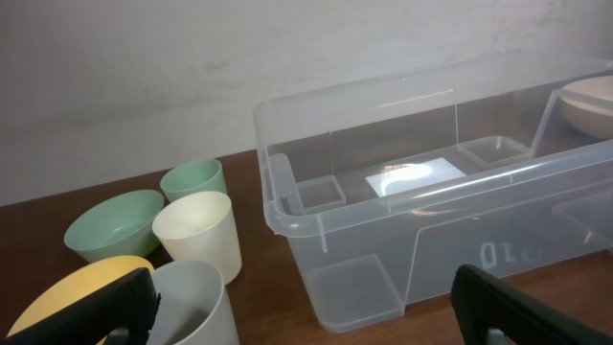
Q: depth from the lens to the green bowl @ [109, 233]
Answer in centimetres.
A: approximately 43.3 cm
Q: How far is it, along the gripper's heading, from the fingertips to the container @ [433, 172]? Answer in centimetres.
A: approximately 32.6 cm
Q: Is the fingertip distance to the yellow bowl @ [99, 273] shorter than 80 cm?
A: yep
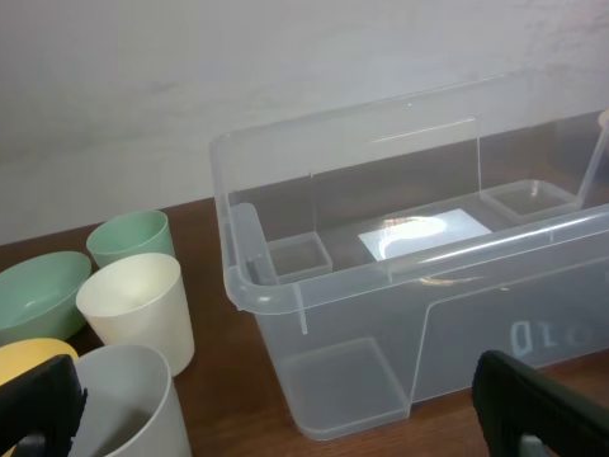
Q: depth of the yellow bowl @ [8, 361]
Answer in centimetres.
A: approximately 31.5 cm
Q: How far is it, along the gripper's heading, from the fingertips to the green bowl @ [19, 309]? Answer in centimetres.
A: approximately 28.1 cm
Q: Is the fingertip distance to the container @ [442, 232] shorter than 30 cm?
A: nope
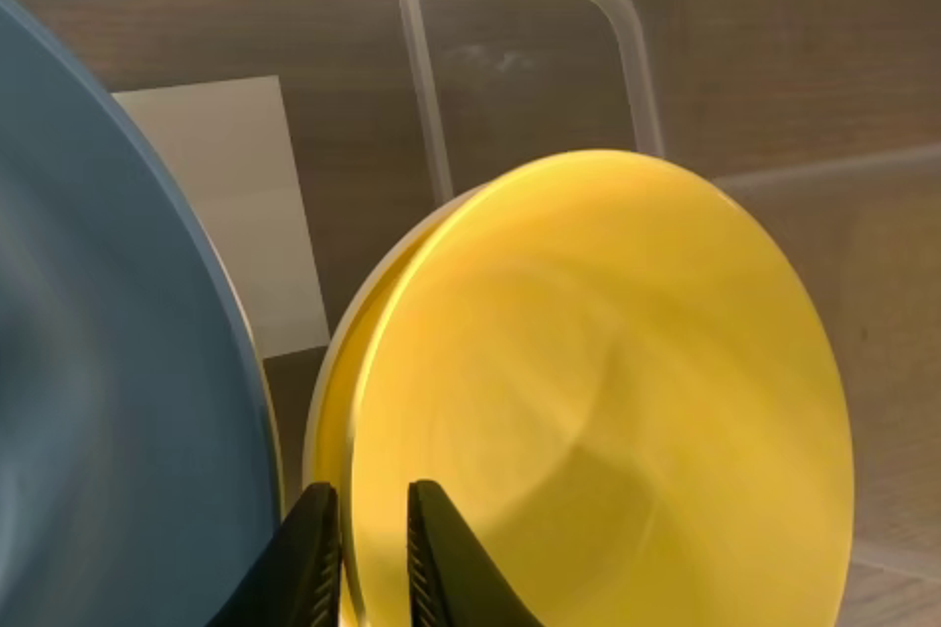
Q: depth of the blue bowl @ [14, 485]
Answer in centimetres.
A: approximately 12.7 cm
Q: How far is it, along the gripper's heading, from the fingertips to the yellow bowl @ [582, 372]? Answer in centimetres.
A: approximately 6.1 cm
